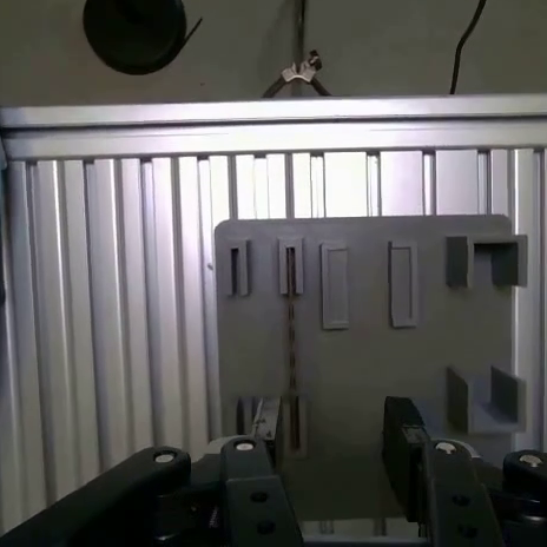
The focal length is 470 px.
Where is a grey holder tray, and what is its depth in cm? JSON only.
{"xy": [403, 298], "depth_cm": 31.7}
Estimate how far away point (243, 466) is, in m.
0.10
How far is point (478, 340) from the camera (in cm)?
32.6
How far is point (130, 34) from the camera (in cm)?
106.6
